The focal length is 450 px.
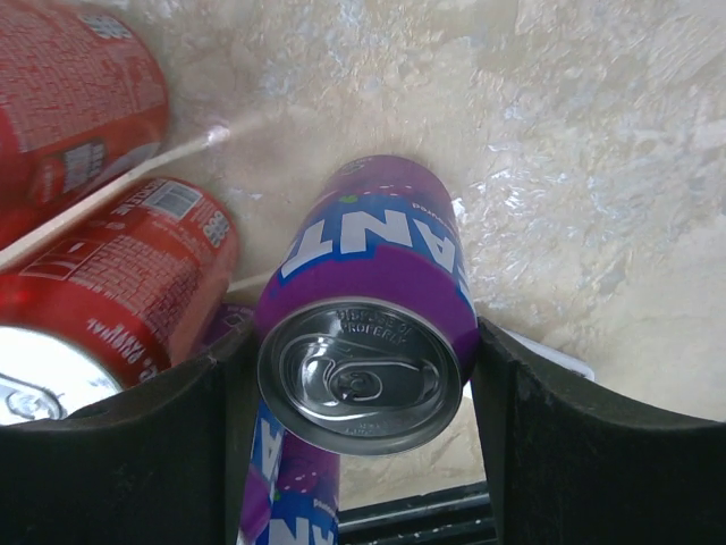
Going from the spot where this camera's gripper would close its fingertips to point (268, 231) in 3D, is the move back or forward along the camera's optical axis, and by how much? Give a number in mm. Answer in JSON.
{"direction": "forward", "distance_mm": 70}

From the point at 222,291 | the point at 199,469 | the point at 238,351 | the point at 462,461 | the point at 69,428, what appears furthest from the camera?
the point at 462,461

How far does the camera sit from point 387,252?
11.5 centimetres

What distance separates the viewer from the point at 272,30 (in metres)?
0.178

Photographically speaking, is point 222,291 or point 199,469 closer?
point 199,469

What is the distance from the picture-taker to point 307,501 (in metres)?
0.223

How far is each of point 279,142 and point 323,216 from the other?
0.250ft

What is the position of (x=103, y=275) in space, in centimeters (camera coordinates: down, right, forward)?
(-0.1, -7.6, 12.6)

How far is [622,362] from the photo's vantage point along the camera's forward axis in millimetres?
266

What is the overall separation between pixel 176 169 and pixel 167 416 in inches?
6.25

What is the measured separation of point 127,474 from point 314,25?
6.84 inches

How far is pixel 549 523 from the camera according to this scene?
0.264 ft

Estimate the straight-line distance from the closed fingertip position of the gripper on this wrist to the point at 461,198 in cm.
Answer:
9.5

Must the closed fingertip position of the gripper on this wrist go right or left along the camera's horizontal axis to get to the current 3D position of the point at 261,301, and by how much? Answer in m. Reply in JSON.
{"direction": "left", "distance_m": 0.029}

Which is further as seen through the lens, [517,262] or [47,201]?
[517,262]

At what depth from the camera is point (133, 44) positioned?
0.160 metres

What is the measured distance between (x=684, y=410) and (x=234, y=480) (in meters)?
0.302

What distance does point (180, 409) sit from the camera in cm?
7.9

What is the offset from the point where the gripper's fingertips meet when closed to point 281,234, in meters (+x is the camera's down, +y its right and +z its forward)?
(-0.038, -0.043, 0.071)

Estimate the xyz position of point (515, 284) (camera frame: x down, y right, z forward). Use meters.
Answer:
(0.003, 0.078, 0.238)

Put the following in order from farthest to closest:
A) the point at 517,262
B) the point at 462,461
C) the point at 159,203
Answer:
the point at 462,461 → the point at 517,262 → the point at 159,203

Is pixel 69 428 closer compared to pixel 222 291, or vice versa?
pixel 69 428

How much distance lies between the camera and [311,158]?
20.3 centimetres

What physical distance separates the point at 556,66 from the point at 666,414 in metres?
0.165

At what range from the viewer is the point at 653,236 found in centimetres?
22.6

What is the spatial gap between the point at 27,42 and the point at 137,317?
76 mm

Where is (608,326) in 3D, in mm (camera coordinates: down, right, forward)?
(27, 136, 253)
